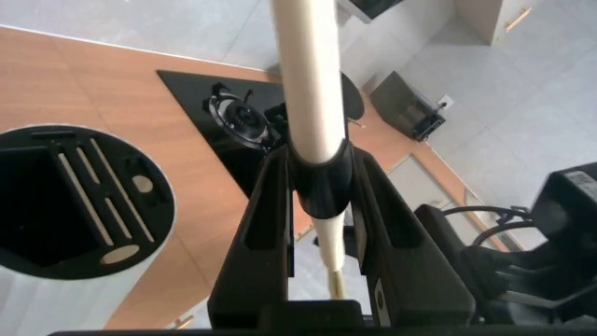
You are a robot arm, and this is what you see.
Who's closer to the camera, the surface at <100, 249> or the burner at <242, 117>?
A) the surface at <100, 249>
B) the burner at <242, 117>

A

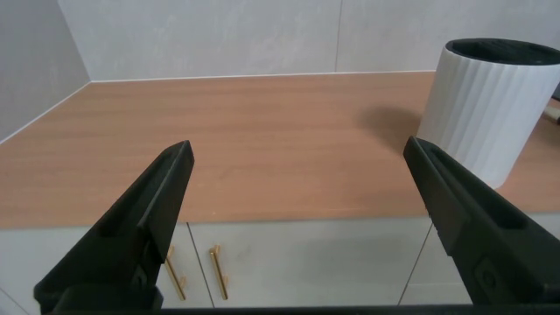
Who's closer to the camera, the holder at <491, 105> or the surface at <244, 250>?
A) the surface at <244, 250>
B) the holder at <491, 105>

B

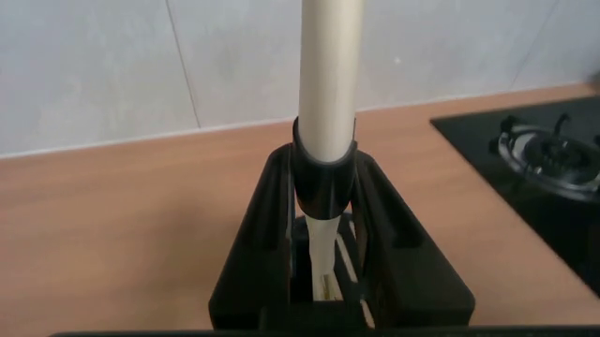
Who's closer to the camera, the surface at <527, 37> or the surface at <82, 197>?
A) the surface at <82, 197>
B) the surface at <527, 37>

A

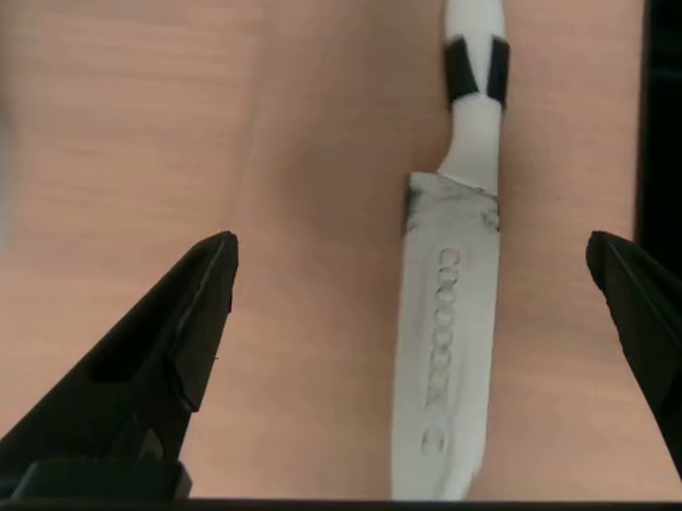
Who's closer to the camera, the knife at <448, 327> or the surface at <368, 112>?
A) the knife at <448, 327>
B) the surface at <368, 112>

A

